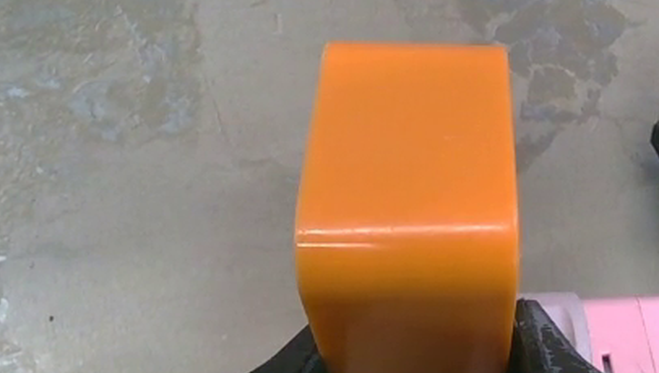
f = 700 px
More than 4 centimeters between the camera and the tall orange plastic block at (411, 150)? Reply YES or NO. YES
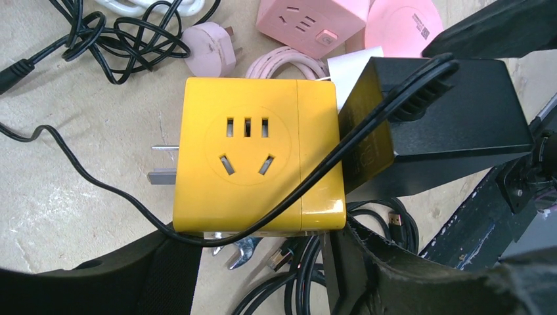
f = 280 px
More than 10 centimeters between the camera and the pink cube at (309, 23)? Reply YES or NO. YES
